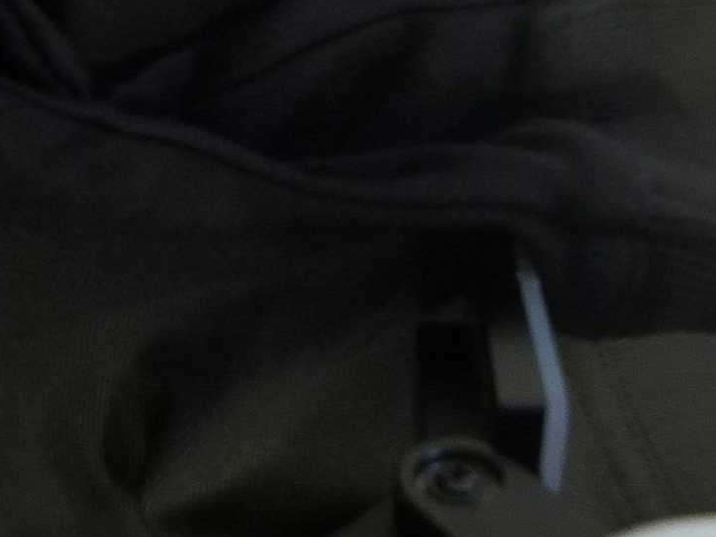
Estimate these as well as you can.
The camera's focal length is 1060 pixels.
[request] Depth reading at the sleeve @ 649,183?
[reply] Around 17.2 cm.
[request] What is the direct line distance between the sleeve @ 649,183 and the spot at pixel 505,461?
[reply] Around 8.2 cm.
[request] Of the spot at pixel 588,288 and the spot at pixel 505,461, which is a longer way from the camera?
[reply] The spot at pixel 588,288.
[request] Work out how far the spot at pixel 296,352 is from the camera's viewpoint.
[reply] Around 17.2 cm.
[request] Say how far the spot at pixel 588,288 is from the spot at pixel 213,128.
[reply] Around 6.7 cm.
